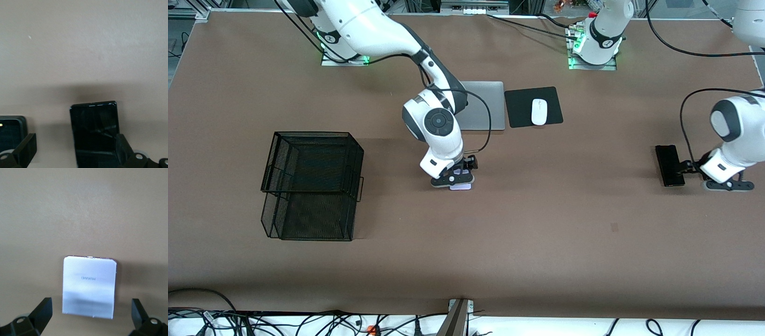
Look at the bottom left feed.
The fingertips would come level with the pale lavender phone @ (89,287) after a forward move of 2.6 cm.
